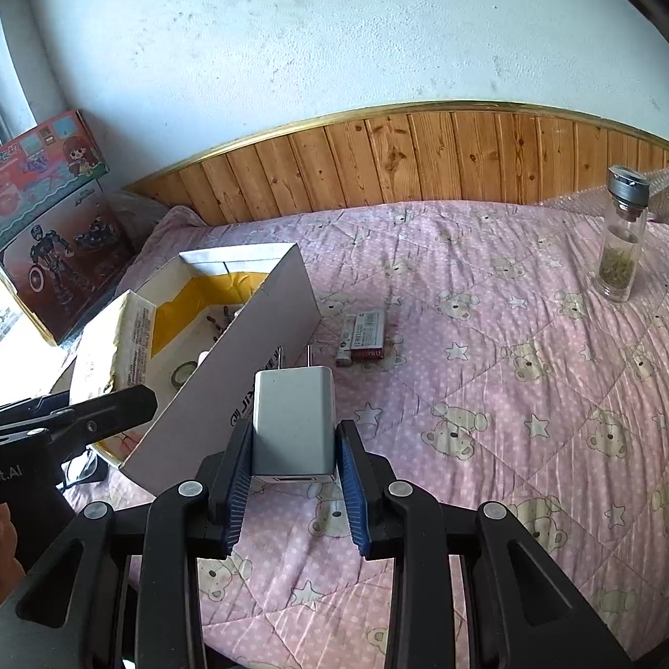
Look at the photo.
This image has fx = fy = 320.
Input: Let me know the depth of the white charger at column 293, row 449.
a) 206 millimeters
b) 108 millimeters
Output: b
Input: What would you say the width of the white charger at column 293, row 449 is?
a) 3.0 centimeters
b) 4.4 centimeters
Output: a
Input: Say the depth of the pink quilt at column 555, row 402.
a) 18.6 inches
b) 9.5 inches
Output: b
